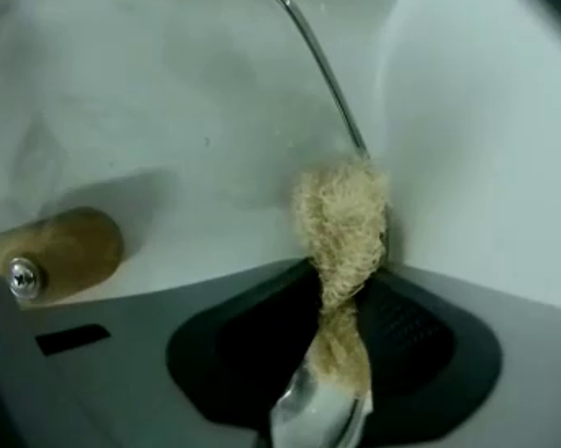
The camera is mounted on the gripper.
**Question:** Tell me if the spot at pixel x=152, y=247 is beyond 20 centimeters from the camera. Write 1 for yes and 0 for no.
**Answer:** 0

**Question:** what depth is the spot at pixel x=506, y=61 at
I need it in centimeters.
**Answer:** 5 centimeters.

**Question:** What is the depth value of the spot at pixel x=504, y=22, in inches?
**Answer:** 2 inches.

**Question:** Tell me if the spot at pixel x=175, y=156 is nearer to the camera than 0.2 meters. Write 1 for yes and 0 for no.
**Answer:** 1

